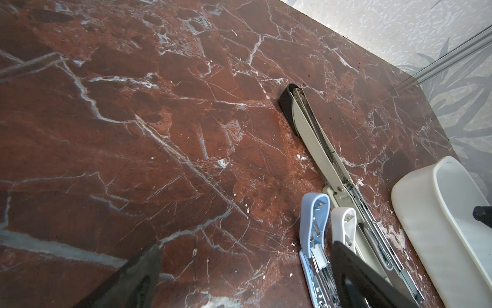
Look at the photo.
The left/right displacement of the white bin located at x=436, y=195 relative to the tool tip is 0.25m right.
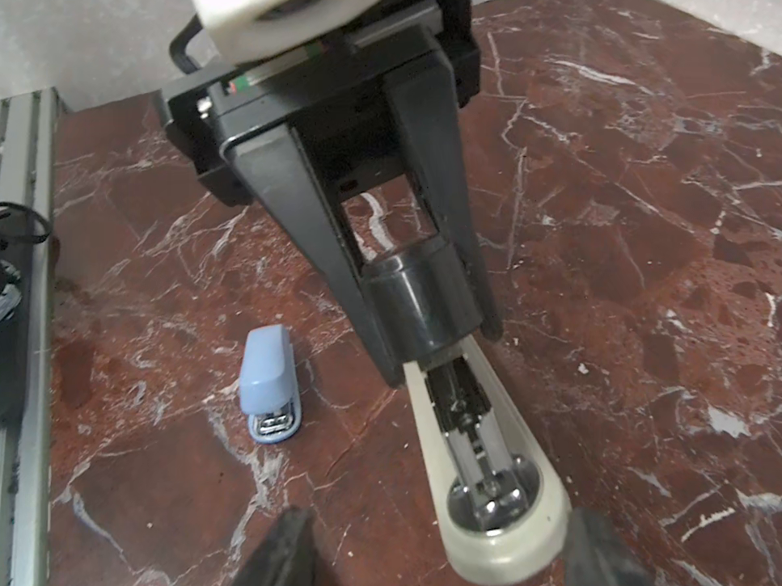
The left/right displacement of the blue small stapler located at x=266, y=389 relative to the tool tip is 0.08m left.
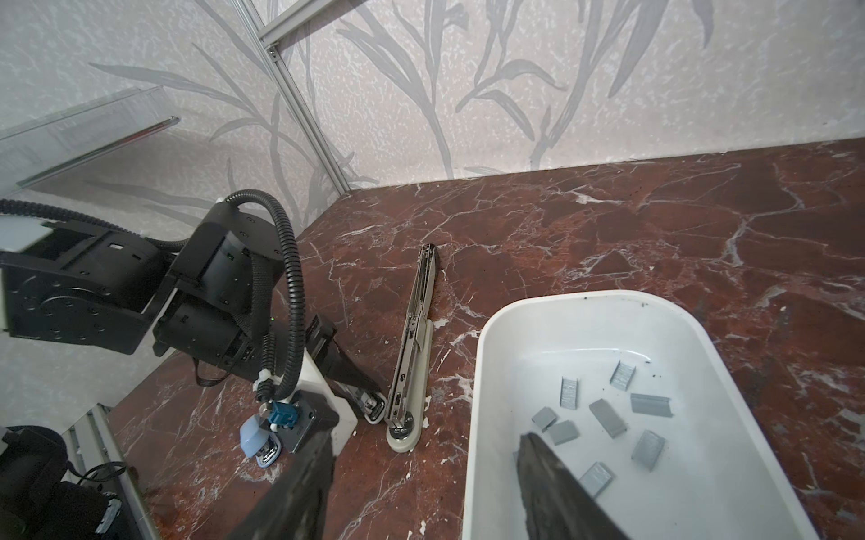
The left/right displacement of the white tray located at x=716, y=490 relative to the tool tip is 0.20m right.
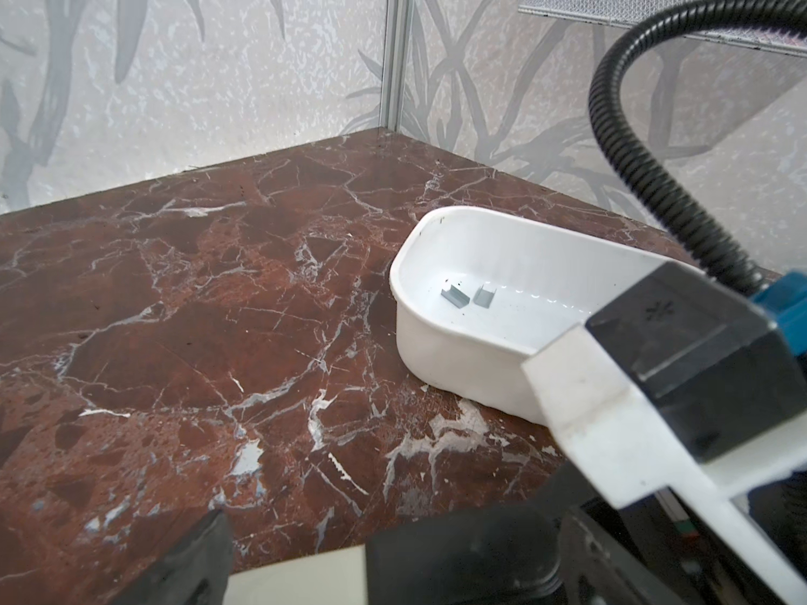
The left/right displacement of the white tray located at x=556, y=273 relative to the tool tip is 0.15m right.
